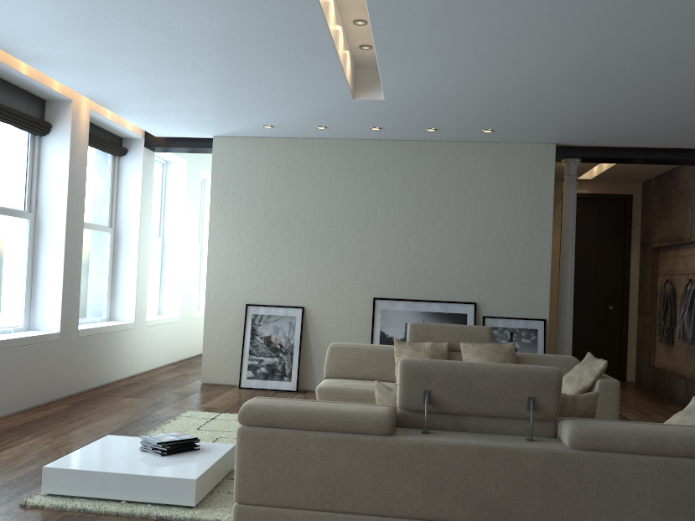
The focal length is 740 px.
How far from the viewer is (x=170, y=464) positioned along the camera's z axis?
436 cm

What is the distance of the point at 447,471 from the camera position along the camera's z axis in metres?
3.48

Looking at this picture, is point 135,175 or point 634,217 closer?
point 135,175

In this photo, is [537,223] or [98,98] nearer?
[98,98]

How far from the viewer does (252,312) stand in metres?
8.80

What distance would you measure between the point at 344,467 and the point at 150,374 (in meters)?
6.43

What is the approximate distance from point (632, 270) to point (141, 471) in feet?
29.6

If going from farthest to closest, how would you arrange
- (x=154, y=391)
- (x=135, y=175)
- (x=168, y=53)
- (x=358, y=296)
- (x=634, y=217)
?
(x=634, y=217), (x=135, y=175), (x=358, y=296), (x=154, y=391), (x=168, y=53)

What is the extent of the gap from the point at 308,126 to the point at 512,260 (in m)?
2.77

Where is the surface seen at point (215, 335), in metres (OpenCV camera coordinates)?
(-1.59, 0.90, 8.87)

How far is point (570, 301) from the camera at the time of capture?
8901 millimetres

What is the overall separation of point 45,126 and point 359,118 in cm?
314

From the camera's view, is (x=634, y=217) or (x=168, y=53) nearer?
(x=168, y=53)

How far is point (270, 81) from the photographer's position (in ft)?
20.9

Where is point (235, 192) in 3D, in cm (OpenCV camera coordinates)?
(-134, -82, 890)

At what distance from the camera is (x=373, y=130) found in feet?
27.1

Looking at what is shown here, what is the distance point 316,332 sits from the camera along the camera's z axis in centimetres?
876

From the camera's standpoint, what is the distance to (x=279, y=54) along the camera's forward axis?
559cm

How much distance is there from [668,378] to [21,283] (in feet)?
25.9

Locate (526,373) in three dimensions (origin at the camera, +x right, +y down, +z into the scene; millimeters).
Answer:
(867, 545, 3624)

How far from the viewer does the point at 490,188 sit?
862cm

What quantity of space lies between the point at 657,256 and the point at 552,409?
791cm

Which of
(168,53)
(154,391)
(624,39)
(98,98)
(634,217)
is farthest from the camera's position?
(634,217)
